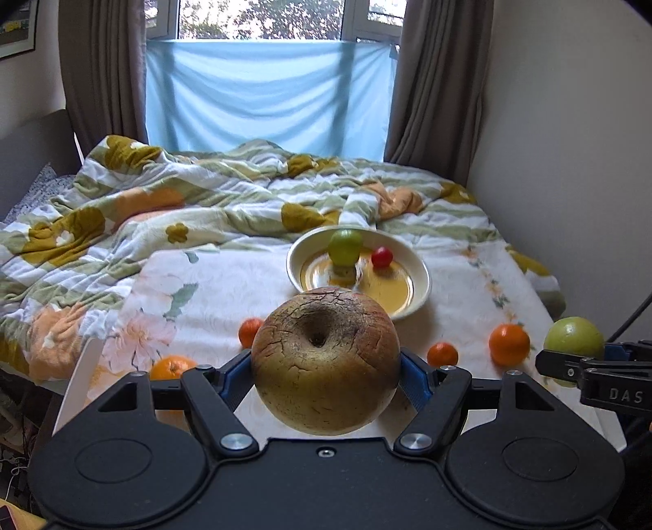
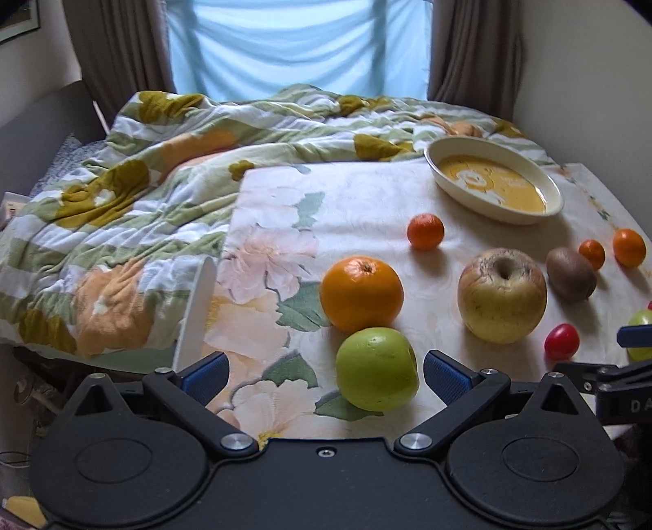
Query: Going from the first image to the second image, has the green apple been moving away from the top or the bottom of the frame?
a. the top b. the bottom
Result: a. the top
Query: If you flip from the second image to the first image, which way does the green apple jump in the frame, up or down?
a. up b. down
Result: a. up
